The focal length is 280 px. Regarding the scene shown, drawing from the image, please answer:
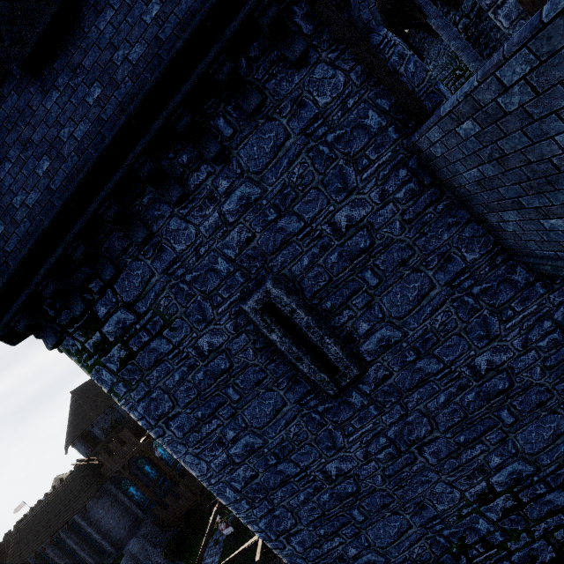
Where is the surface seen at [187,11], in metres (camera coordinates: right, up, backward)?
(-1.39, 3.96, -4.14)

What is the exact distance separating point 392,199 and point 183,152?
145 inches

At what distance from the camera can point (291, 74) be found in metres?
4.56

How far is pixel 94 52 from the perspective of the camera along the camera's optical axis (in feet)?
14.3

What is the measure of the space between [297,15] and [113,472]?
1543 inches

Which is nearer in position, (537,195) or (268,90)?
(537,195)

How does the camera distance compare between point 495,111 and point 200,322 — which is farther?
point 200,322

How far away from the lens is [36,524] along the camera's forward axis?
30.4 metres

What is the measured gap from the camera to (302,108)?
4625mm

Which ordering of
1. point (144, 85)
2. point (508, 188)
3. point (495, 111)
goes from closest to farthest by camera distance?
point (495, 111), point (508, 188), point (144, 85)

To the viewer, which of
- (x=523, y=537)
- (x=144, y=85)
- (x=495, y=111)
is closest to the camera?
(x=495, y=111)

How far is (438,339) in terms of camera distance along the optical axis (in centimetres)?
502

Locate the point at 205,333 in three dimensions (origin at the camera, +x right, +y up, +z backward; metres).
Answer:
(-1.48, -1.00, -5.49)

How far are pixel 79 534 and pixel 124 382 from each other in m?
37.5

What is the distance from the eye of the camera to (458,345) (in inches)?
197

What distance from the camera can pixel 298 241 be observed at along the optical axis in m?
5.00

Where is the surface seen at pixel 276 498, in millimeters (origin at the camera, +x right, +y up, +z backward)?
(-121, -4561, -5945)

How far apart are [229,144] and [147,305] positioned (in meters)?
3.38

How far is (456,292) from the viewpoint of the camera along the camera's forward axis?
15.9 feet

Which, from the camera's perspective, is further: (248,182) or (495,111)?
(248,182)

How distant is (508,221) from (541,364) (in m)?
2.81

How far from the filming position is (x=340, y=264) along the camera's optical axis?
4.98 metres

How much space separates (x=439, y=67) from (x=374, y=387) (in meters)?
20.6
